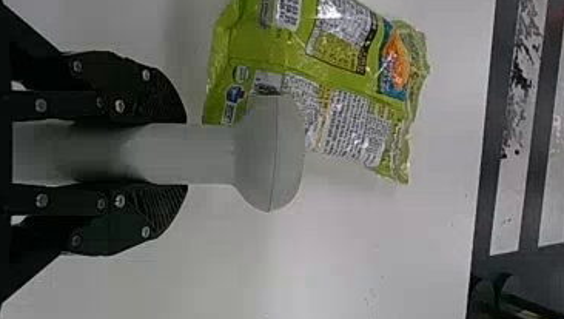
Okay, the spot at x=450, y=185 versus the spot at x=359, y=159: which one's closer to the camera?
spot at x=359, y=159
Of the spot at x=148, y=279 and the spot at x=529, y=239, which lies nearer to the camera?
spot at x=148, y=279
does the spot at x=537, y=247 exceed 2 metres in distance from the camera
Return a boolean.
true
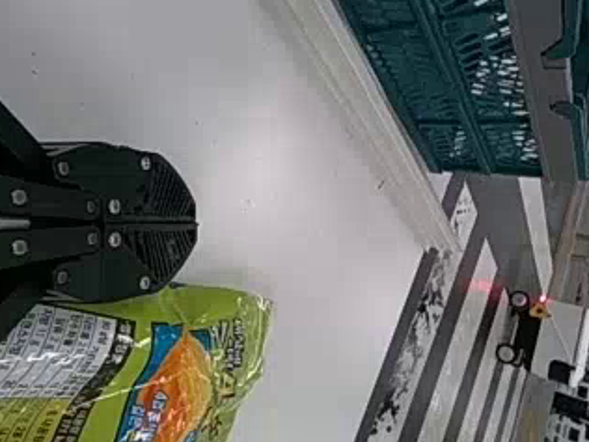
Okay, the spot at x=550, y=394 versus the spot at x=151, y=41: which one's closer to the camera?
spot at x=151, y=41
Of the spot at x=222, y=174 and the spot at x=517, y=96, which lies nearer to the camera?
spot at x=222, y=174
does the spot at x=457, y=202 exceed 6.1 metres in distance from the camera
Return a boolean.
false
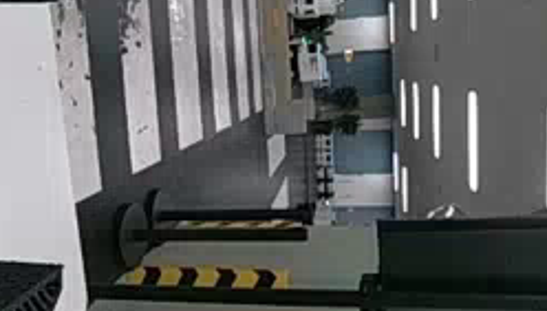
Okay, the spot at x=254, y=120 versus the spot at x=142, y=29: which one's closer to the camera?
spot at x=142, y=29
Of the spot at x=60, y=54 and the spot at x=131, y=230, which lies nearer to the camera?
spot at x=60, y=54
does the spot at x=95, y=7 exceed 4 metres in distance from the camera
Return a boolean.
false
